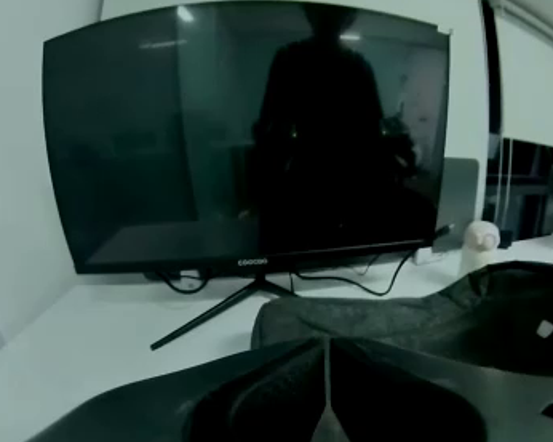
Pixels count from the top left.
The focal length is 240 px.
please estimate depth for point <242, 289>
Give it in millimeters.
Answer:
Looks like 442 mm.
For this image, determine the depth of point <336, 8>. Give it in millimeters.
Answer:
Approximately 249 mm.
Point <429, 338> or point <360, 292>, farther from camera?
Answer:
Point <360, 292> is the more distant one.
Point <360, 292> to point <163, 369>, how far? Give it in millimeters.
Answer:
Estimated: 353 mm.
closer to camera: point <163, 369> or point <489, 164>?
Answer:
I'd say point <163, 369>.
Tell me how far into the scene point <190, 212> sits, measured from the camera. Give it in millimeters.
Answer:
333 mm or so.
